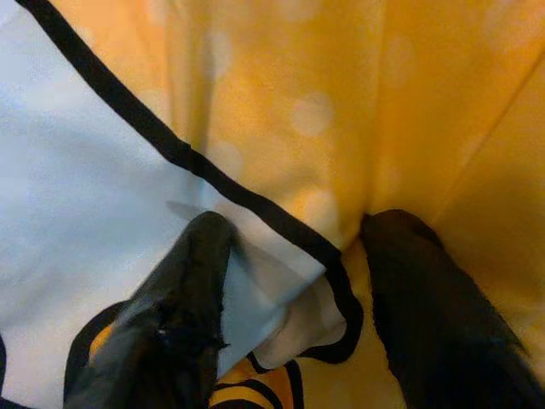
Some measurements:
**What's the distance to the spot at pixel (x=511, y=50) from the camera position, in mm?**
67 mm

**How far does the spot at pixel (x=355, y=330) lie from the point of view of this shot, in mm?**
107 mm

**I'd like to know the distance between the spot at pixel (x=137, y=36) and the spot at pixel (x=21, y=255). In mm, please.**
72 mm

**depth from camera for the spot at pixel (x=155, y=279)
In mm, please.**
71 mm

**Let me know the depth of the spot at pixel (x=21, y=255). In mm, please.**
101 mm

